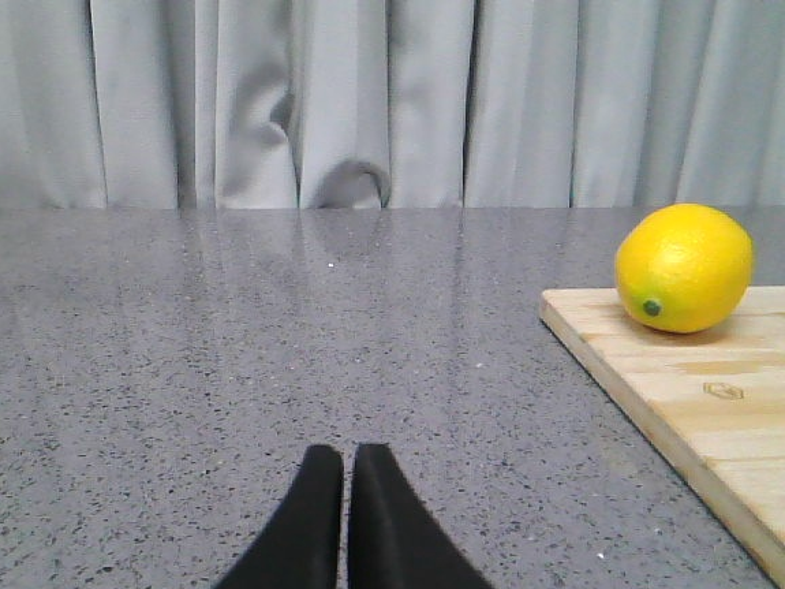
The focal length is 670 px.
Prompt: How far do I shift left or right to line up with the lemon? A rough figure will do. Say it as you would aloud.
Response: right: one hundred seventy-four millimetres

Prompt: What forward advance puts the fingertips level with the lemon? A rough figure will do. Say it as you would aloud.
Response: two hundred thirty millimetres

